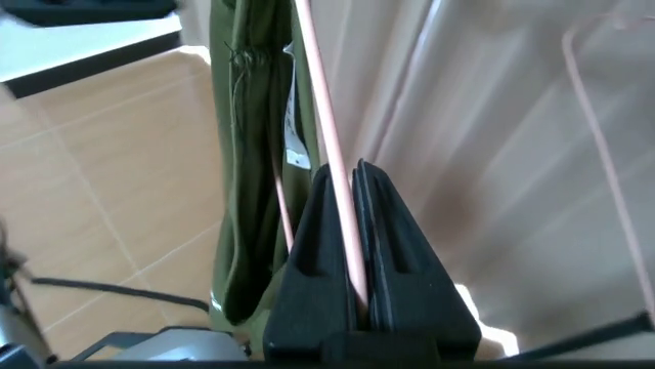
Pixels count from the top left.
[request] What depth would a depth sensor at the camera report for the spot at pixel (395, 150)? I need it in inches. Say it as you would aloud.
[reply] Thirty-nine inches
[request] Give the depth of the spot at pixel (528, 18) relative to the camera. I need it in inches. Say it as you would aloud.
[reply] Twenty-one inches
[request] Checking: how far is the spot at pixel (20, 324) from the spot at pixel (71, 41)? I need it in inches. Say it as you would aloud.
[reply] Sixty-three inches
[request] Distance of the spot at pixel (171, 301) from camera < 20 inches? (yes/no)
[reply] No
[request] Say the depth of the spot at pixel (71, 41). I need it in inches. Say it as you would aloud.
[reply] Fifty-nine inches
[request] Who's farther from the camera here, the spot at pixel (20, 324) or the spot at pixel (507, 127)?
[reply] The spot at pixel (507, 127)
